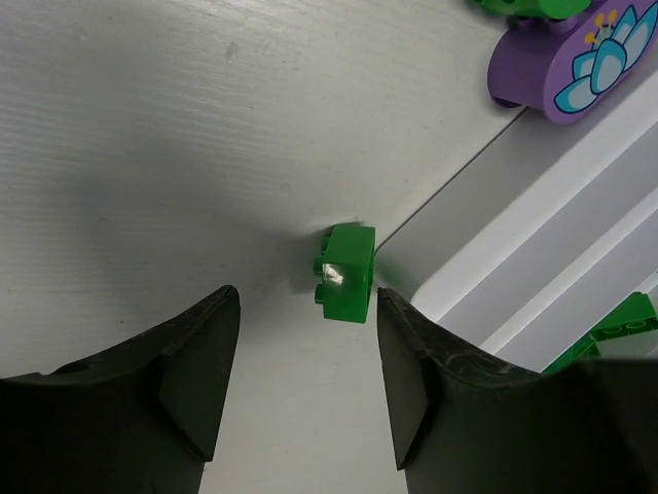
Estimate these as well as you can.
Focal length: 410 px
**How far does the white tray at pixel <546, 237> sit from the small green brick at pixel <348, 272>? (in cm)**
14.7 cm

**Of the white tray at pixel <546, 237> and the small green brick at pixel <348, 272>, which is a longer way from the camera?**
The white tray

**How much distance separates the camera from pixel <547, 41>? (in cm)**
15.5 cm

**From where this photo was taken, how far away is pixel <87, 65>? (in cm)**
12.2 cm

